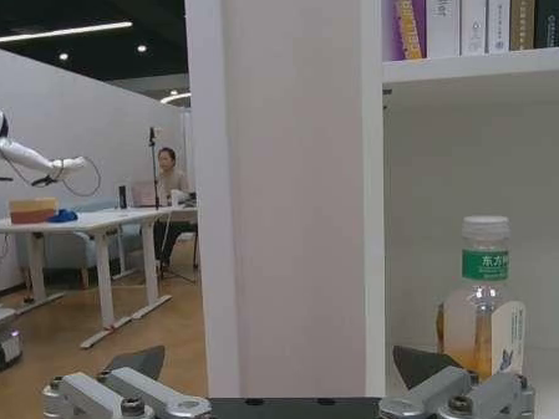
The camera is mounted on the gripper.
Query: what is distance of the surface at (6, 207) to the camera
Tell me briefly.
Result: 13.8 ft, roughly.
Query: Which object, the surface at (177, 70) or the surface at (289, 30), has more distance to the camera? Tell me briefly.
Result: The surface at (177, 70) is further.
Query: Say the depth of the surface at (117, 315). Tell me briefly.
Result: The depth is 11.5 ft.
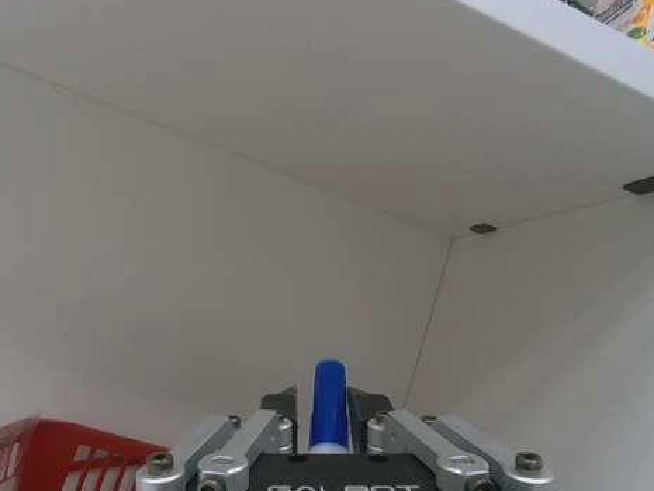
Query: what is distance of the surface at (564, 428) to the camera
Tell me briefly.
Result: 0.8 ft, roughly.
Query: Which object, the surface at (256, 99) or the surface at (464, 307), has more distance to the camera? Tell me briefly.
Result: The surface at (464, 307) is further.
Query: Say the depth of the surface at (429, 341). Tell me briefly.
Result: The depth is 1.3 ft.
